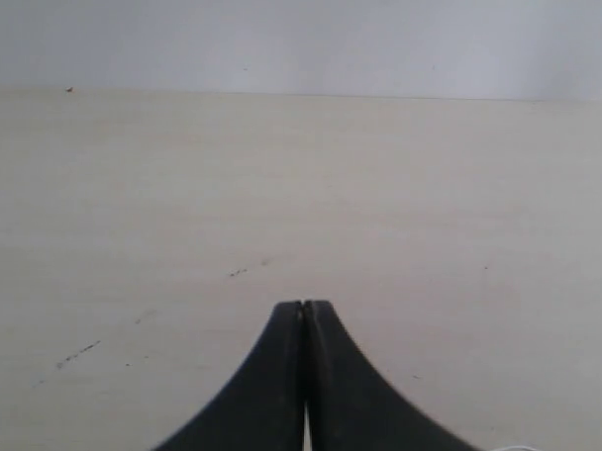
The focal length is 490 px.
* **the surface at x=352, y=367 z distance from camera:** 8.6 cm
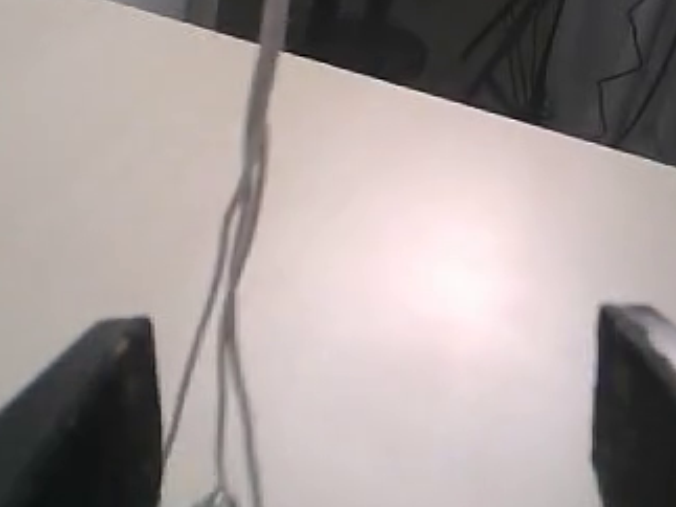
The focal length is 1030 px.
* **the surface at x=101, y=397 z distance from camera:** 10.0 cm
